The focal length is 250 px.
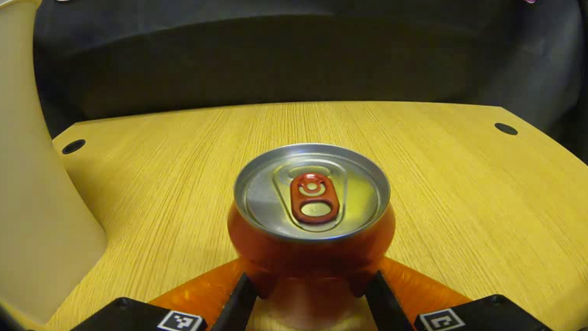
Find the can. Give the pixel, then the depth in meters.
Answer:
(312,215), 0.086 meters

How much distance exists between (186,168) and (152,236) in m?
0.116

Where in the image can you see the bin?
[8,184]

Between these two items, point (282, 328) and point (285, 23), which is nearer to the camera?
point (282, 328)

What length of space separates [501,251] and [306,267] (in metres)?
0.203

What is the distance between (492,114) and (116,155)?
75.8 cm

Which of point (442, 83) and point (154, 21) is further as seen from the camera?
point (442, 83)

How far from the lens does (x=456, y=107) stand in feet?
1.461

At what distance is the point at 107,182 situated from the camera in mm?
265

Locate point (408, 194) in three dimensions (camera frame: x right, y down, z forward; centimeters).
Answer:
(11.6, 3.4, 23.2)

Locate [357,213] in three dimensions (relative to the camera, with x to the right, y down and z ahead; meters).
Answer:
(0.022, 0.020, 0.085)

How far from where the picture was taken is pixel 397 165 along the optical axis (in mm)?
278

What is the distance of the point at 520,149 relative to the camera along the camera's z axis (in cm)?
30.5

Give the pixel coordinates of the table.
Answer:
(504, 215)

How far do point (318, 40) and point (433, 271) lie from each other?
1.279 ft

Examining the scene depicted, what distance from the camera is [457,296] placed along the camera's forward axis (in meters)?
0.079

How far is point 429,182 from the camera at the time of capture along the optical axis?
0.247 metres

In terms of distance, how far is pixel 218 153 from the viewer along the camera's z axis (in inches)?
12.51

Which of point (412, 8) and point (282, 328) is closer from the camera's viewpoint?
point (282, 328)

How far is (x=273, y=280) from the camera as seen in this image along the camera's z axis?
0.088 m
